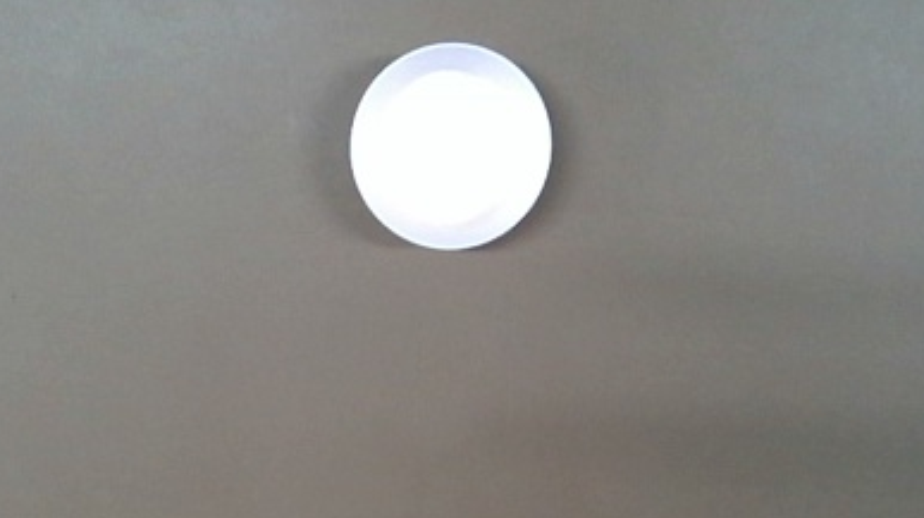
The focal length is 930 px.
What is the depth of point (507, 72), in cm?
56.3
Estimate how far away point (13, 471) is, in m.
0.67
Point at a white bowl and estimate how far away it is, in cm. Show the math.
Location: (452, 127)
Opposite edges: (451, 44), (451, 249)
Apparent span = 249 - 44 = 205 px
Actual span: about 12.5 cm
Distance from the camera = focal length * actual span / apparent span = 930 * 12.5 / 205 = 56.7 cm
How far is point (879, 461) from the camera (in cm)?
63.7
